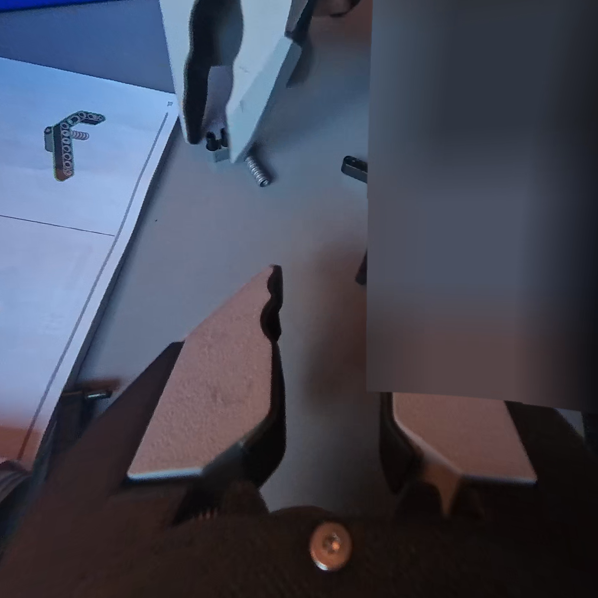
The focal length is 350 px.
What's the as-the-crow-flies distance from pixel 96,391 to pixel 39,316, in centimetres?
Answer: Approx. 4.3 cm
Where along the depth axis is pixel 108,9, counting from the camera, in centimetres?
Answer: Approx. 24.0 cm
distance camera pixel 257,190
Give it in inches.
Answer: Approx. 7.8 in
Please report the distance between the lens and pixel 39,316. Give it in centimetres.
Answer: Approx. 16.2 cm
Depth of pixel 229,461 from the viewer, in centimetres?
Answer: Approx. 6.7 cm
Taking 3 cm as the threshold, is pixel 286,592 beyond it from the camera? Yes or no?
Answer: Yes
